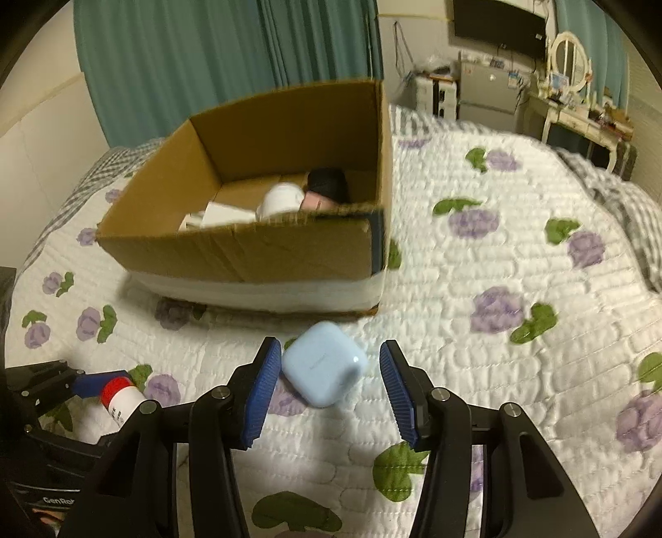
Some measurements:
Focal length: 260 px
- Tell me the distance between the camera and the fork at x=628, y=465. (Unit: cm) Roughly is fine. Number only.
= Fork not visible.
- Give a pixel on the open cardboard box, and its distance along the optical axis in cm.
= x=248, y=248, 12 centimeters
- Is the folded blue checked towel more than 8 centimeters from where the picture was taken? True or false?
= Not in the image.
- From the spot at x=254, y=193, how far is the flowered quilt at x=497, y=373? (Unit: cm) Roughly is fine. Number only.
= 30
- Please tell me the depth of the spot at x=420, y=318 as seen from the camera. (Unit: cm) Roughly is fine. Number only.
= 17
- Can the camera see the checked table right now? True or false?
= False.
